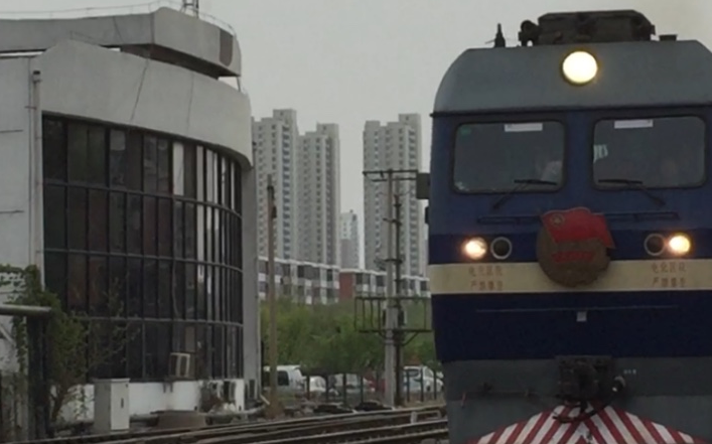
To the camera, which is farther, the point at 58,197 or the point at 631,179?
the point at 58,197

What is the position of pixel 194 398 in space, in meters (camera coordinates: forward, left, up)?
(50.02, 4.19, -4.59)

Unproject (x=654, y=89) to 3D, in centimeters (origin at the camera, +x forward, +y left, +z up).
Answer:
(1665, -262, 117)

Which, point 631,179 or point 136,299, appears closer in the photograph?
point 631,179

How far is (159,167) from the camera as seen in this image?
161 ft

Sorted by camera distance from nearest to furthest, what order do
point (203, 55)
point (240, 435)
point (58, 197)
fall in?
point (240, 435) < point (58, 197) < point (203, 55)

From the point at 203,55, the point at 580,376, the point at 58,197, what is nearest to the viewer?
the point at 580,376

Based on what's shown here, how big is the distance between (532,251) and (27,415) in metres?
22.8

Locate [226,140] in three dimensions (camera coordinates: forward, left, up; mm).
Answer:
(52757, 3572, 2248)

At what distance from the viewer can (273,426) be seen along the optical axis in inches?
1483

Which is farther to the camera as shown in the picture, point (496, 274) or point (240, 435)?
point (240, 435)

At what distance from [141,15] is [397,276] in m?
12.5

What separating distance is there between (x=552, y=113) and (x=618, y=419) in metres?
2.75

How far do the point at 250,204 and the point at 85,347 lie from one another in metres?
16.0

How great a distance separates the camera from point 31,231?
4285 centimetres

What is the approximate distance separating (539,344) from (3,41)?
35329 mm

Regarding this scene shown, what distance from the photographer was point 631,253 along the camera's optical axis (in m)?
16.5

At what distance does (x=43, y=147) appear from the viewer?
1719 inches

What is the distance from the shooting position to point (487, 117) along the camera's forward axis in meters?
16.9

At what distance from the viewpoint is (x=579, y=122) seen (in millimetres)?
16700

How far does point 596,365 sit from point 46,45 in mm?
35800

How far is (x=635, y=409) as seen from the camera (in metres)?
16.7

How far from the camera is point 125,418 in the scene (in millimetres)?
40689
